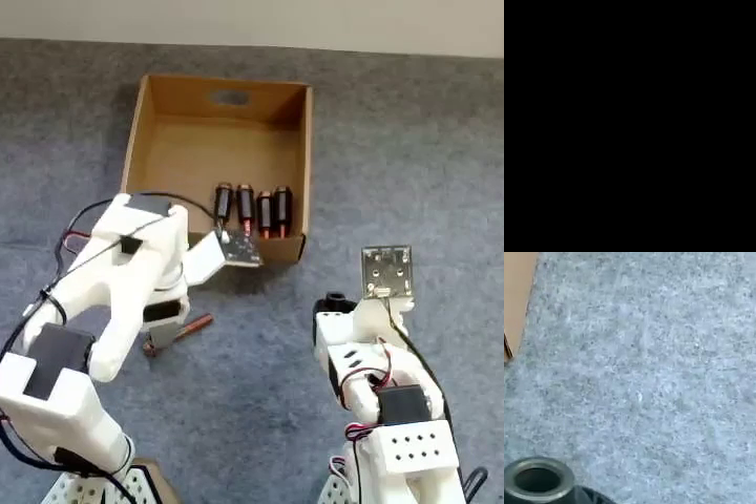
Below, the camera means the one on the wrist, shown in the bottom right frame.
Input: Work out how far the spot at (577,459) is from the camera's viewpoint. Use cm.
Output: 16.6 cm
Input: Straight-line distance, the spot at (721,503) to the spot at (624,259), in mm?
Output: 113 mm
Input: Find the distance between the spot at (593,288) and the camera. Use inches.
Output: 7.8 in
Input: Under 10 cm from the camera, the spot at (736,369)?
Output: no
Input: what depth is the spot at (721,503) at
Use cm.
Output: 16.3 cm
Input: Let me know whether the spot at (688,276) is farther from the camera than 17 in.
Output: no
